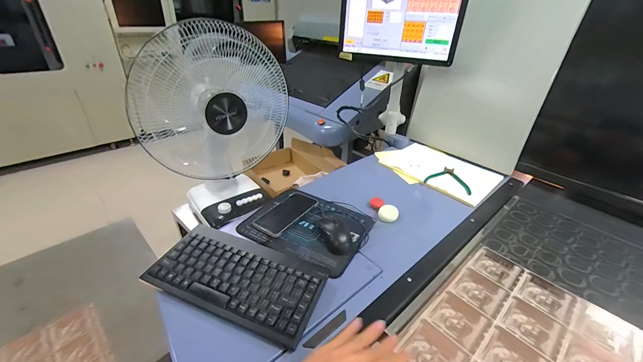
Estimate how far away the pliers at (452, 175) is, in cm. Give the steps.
Edges: (423, 180), (471, 193)
Real span across the line of sight ~ 15.0 cm
Span in pixels = sqrt((471 - 423)**2 + (193 - 180)**2) = 50 px
Focal length ~ 280 px
Distance from the camera = focal length * real span / span in pixels = 280 * 15.0 / 50 = 84.0 cm
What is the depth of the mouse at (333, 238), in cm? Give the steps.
Edges: (326, 215), (345, 254)
Real span across the line of sight ~ 9.2 cm
Span in pixels = sqrt((345 - 326)**2 + (254 - 215)**2) = 43 px
Distance from the camera = focal length * real span / span in pixels = 280 * 9.2 / 43 = 59.9 cm
